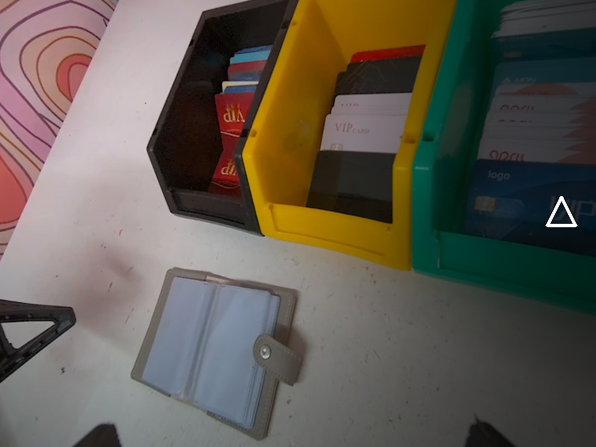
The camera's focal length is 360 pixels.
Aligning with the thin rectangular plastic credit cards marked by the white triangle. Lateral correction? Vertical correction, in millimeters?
right: 152 mm, up: 7 mm
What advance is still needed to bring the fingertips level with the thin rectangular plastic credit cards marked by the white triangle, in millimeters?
131 mm
